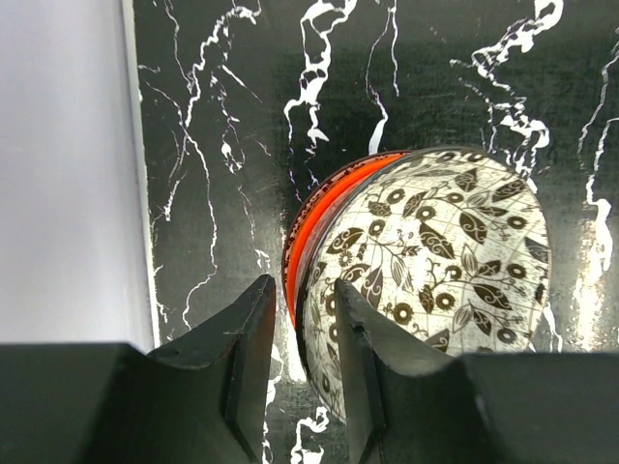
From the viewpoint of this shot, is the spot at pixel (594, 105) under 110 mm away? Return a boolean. False
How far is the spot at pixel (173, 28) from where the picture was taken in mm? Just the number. 226
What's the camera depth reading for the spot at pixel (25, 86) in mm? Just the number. 180
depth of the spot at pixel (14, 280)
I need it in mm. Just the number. 173
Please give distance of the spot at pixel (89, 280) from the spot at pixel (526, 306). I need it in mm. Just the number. 234
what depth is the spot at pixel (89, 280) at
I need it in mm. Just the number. 225
